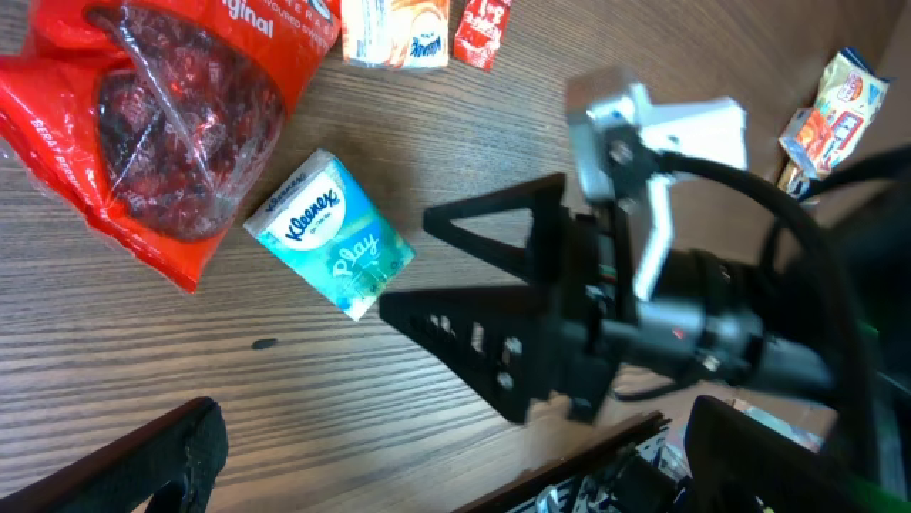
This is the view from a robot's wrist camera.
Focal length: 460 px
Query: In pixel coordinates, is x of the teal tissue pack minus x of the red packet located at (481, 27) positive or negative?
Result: negative
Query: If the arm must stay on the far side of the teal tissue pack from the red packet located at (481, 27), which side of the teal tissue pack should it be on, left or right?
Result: left
